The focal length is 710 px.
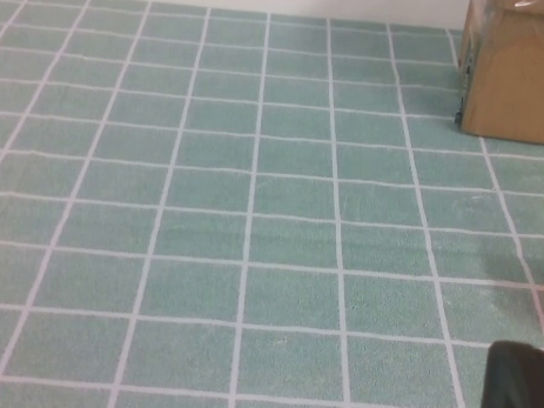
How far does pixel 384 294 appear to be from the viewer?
13.88 inches

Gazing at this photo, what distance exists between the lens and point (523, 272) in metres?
0.374

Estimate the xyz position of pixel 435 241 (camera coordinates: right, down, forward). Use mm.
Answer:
(89, 21, 389)

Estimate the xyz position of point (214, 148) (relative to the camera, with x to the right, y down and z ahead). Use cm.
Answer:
(-3.6, -3.4, 44.6)

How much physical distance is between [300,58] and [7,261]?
0.936 ft

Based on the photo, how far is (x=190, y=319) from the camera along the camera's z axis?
0.331 metres

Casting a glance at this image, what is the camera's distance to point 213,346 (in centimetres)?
31.9

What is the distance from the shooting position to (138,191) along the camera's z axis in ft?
1.332

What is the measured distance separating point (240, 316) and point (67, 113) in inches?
8.22

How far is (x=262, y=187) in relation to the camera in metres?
0.417

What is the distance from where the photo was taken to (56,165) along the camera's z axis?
421 millimetres

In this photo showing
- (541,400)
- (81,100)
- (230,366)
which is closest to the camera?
(541,400)

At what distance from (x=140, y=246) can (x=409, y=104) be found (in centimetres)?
23.5

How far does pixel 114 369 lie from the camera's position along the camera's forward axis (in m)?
0.305

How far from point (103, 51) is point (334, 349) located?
1.044ft

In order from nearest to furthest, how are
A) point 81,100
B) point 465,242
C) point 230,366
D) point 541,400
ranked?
1. point 541,400
2. point 230,366
3. point 465,242
4. point 81,100

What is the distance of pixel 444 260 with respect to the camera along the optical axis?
1.237 ft

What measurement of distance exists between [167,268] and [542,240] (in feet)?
0.675

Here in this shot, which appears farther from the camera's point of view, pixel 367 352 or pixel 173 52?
pixel 173 52

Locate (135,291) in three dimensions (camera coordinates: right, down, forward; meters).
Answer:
(-0.066, 0.042, 0.344)

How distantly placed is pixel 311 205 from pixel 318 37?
8.73 inches

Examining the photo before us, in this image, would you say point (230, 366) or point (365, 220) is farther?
point (365, 220)

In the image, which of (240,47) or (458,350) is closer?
(458,350)
